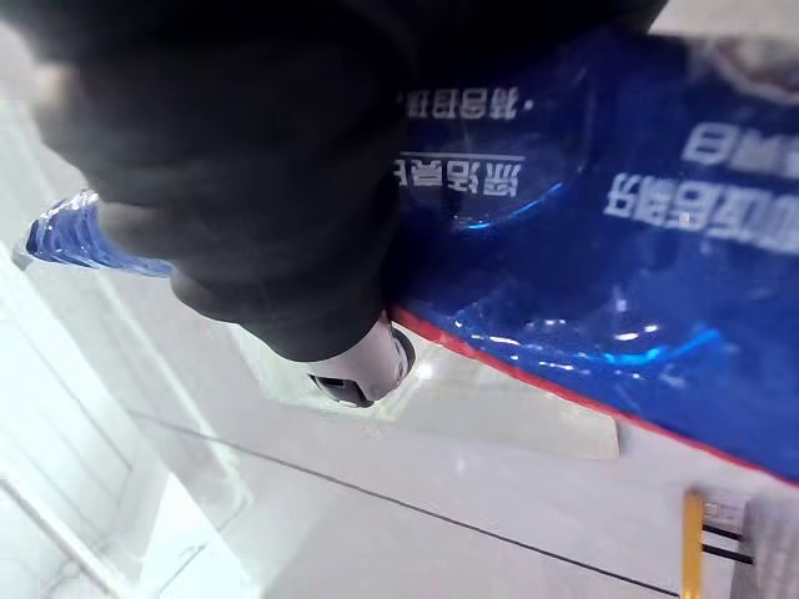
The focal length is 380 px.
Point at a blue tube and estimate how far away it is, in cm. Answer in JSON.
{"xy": [588, 237], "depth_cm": 6.7}
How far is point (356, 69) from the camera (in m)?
0.048
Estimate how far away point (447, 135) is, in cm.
7.2
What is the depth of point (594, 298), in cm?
6.7
